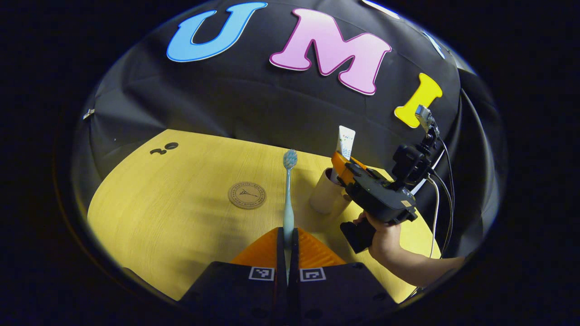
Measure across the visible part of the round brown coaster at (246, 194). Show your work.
Actual span ~ 8.9 cm
Opposite edges: (228, 195), (266, 195)
Span in pixels = 266 - 228 = 38 px
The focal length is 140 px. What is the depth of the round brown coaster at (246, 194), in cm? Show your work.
Depth = focal length * actual span / span in pixels = 140 * 8.9 / 38 = 32.8 cm
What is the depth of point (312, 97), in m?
0.412
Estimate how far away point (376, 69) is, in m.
0.314
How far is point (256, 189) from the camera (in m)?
0.350
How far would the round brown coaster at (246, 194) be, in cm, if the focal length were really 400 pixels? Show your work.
Depth = focal length * actual span / span in pixels = 400 * 8.9 / 38 = 93.7 cm
